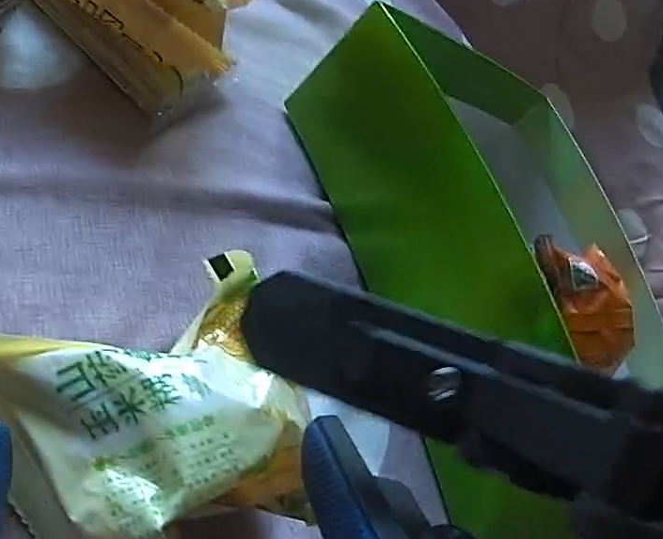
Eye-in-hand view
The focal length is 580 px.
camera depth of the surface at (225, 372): 12.0 cm
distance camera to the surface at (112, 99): 19.8 cm
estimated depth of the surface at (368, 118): 23.7 cm
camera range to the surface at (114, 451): 10.6 cm
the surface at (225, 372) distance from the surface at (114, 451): 2.9 cm
